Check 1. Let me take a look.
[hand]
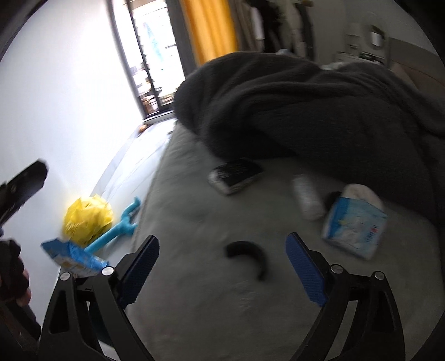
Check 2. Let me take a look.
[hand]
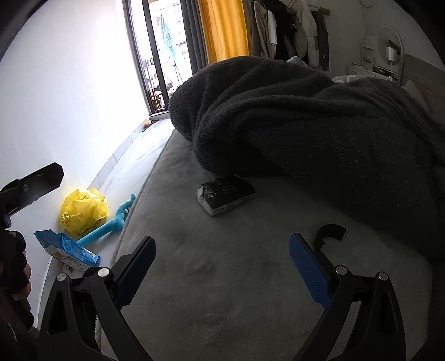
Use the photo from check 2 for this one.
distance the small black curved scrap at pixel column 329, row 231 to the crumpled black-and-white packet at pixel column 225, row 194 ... 6 inches.
